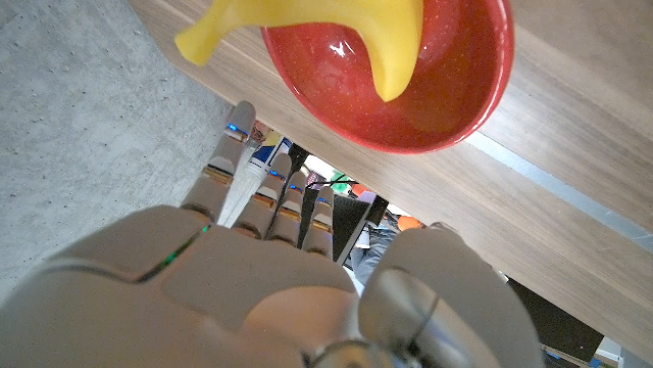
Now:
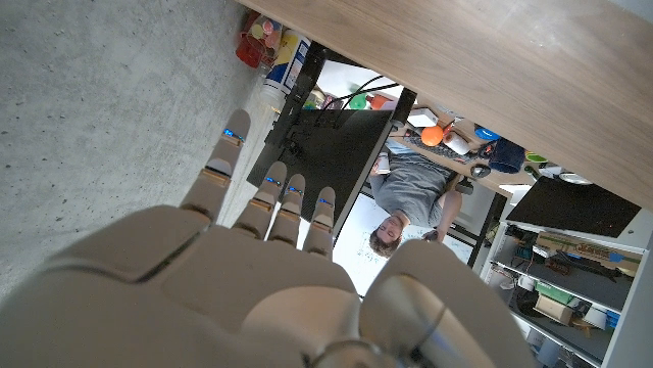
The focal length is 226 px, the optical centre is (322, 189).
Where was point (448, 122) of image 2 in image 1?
hidden
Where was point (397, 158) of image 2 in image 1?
[377, 234]
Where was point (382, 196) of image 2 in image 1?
[360, 270]
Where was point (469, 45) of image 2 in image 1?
[433, 184]
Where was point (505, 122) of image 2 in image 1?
[471, 242]
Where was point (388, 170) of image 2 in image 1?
[368, 245]
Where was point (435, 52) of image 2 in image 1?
[403, 180]
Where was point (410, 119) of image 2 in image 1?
[387, 206]
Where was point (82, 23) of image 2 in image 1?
[66, 110]
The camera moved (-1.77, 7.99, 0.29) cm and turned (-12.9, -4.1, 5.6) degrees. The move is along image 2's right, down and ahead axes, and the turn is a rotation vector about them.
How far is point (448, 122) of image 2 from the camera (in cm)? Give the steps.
Match in image 1: hidden, so can't triangulate
Depth by eye ≈ 81.8 cm
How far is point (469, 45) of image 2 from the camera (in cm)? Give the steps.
Match in image 1: (433, 184)
Lens distortion: small, but non-square pixels can throw off triangulation
Depth by eye ≈ 29.5 cm
